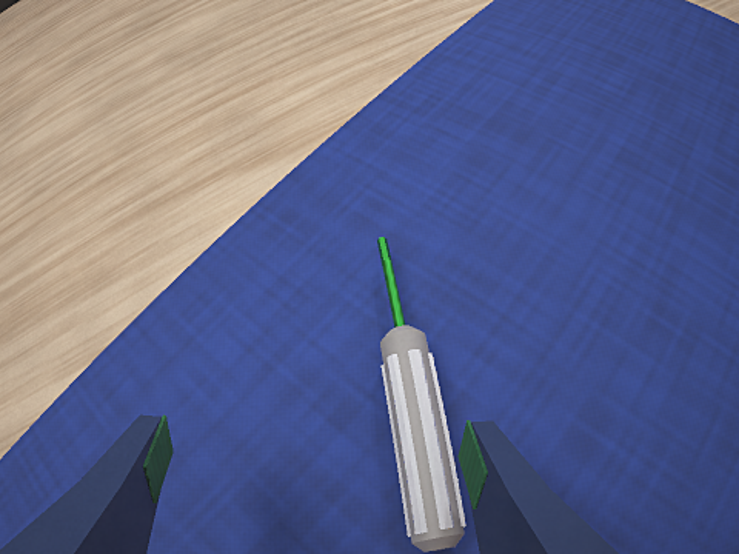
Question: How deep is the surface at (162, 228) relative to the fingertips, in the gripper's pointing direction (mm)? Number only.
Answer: 113

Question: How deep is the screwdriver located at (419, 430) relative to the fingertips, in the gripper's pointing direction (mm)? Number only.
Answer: 13

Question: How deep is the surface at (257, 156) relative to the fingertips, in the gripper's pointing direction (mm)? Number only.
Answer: 138

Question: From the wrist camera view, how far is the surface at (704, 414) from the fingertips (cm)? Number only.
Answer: 12.3

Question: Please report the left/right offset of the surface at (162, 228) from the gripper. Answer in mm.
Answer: 68 to the left

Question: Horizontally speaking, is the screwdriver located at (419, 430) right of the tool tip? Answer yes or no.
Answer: yes

